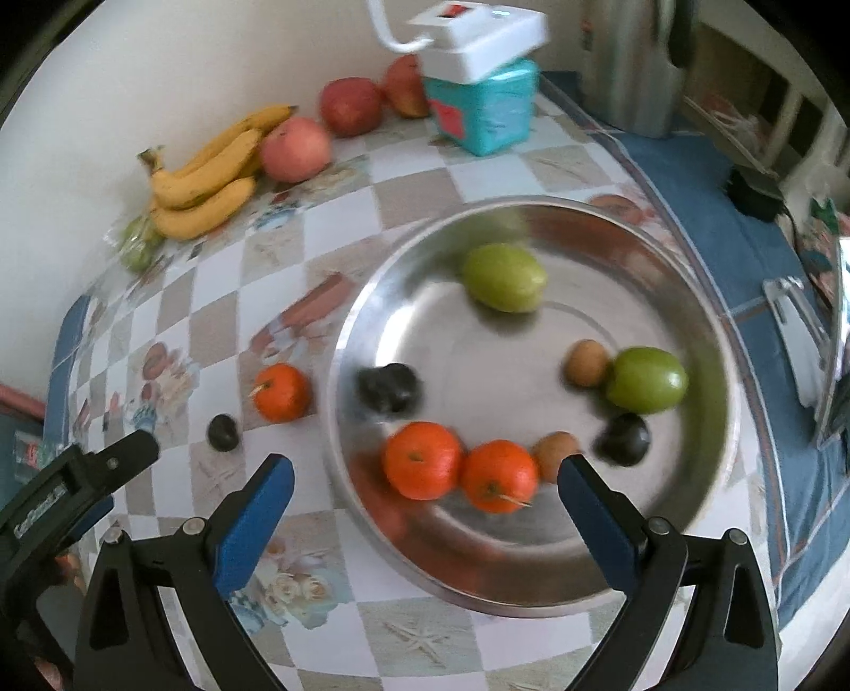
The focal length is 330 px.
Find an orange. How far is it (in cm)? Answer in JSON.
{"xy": [423, 454], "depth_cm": 14.5}
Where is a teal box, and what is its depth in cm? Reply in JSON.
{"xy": [485, 116], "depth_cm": 19.6}
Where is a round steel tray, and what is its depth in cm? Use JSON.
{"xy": [488, 368], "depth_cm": 18.5}
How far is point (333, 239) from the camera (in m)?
0.237
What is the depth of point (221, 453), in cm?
20.3
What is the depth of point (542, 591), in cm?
12.1
